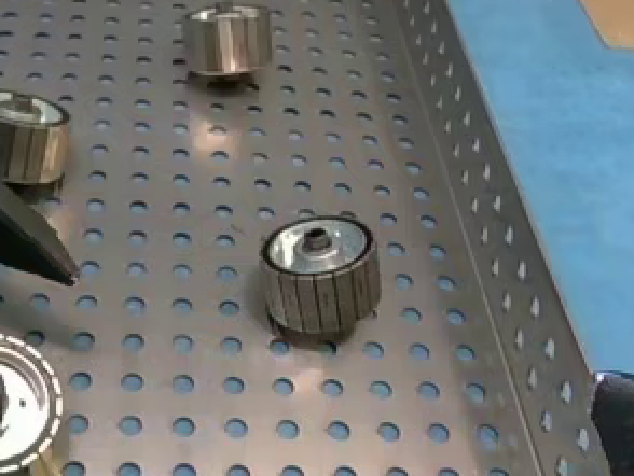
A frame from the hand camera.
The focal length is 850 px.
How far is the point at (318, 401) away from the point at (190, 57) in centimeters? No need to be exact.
16cm
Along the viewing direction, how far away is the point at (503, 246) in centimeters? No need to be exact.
28cm
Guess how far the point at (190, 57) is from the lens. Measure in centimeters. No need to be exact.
34cm
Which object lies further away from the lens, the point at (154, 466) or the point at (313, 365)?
the point at (313, 365)
